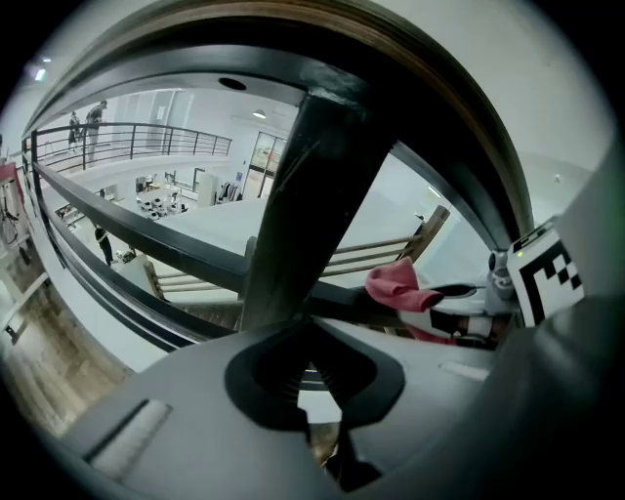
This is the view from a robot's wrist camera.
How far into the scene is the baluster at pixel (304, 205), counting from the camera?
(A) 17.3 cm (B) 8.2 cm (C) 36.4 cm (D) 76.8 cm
B
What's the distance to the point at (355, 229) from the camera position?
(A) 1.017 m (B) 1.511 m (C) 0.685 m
B
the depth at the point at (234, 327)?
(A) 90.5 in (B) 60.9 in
B
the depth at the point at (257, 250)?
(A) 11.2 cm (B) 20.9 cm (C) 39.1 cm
A
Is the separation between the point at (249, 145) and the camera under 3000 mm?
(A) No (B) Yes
A
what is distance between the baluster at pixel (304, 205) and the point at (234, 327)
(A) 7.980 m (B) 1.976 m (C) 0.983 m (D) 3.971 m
B
